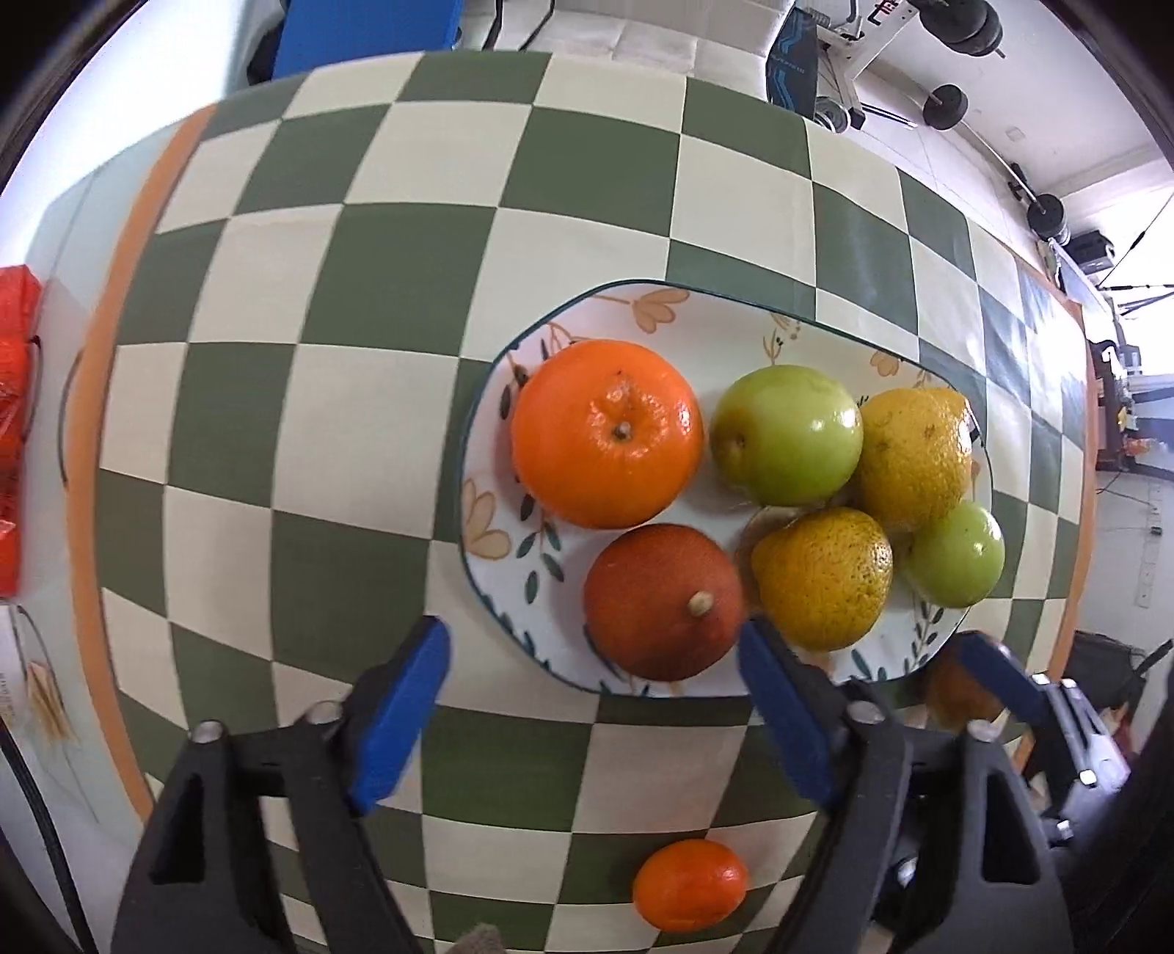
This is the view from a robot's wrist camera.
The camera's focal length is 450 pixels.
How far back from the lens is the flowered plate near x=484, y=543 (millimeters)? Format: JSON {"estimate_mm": 152}
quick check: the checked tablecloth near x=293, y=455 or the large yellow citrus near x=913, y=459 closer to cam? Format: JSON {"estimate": "large yellow citrus"}
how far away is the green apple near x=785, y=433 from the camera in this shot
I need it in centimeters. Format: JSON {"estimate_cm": 13.4}
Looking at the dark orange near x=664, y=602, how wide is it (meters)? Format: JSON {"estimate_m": 0.052}
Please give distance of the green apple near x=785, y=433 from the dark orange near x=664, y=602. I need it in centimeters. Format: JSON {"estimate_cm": 6.6}
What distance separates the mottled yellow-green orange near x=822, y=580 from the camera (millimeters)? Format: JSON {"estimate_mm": 135}
